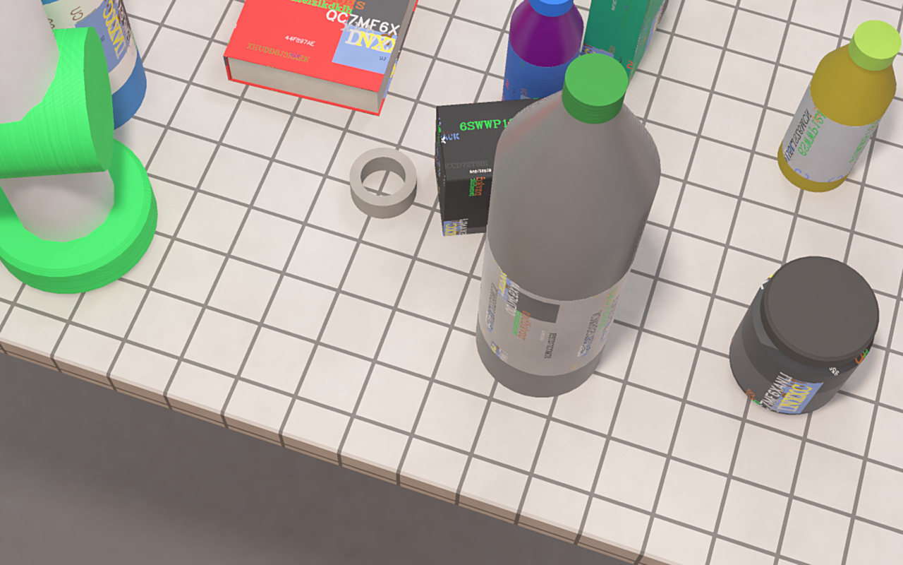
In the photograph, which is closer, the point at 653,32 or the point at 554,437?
the point at 554,437

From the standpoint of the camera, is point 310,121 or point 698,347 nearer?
point 698,347

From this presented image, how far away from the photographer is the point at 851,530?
0.862 m

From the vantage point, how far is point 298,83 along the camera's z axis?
980 millimetres

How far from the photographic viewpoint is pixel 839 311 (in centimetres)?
82.4

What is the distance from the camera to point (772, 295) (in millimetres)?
828

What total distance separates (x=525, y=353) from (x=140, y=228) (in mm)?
280

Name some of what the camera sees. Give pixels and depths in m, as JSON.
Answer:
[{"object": "bottle", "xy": [563, 230], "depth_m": 0.684}]

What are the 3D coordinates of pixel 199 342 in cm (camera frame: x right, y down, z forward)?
(-17.1, 4.1, 90.6)

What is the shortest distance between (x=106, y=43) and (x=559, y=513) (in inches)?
17.10

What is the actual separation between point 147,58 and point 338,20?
0.149 metres

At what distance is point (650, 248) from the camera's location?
0.946 meters

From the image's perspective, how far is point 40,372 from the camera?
1822mm

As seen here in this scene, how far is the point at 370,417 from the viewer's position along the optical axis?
886mm

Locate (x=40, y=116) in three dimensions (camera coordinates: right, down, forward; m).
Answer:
(-0.236, -0.096, 0.767)

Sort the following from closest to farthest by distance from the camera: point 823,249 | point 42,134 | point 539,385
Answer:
1. point 42,134
2. point 539,385
3. point 823,249

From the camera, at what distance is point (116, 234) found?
2.955 feet

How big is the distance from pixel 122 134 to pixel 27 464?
92.2cm
